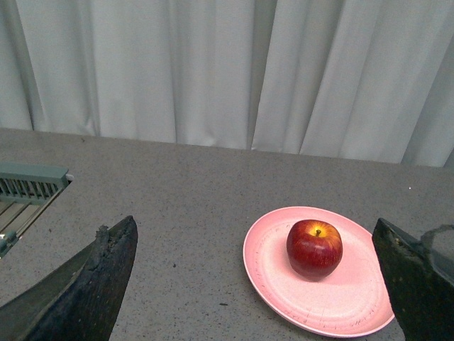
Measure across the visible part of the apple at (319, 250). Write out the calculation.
True size ≈ 7.4 cm
Endpoints: (286, 250), (342, 250)
Apparent size = 342 - 286 = 56 px
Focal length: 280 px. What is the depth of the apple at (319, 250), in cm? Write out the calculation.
Depth = focal length · true size / apparent size = 280 · 7.4 / 56 = 37.0 cm
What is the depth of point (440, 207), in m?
0.594
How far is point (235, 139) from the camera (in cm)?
73.5
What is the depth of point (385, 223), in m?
0.095
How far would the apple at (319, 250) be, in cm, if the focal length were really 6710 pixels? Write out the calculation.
Depth = focal length · true size / apparent size = 6710 · 7.4 / 56 = 886.7 cm
